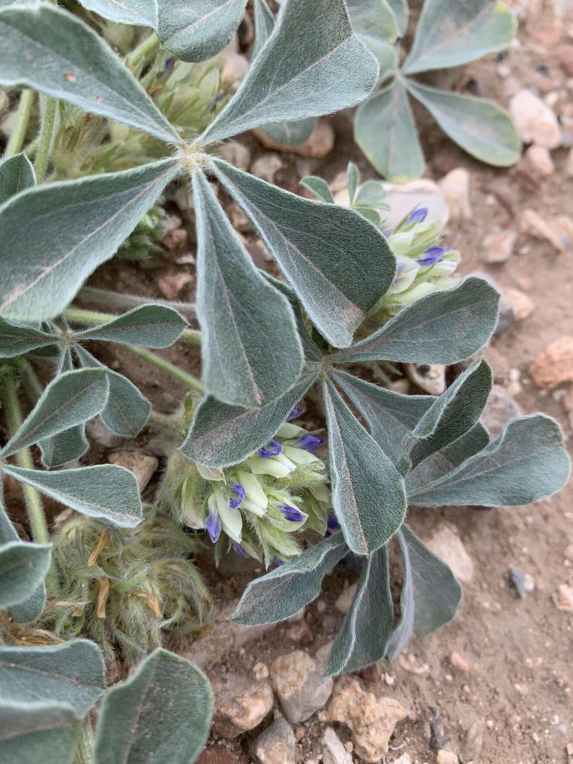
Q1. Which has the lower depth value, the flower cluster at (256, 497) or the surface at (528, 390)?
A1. flower cluster at (256, 497)

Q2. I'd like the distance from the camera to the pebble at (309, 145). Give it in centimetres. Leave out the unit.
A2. 19

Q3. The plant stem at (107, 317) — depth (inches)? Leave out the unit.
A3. 6

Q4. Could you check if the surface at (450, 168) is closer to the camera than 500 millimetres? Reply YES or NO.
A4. YES

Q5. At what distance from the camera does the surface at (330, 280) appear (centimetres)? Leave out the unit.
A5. 13

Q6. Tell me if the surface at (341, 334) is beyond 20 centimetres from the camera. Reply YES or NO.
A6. NO

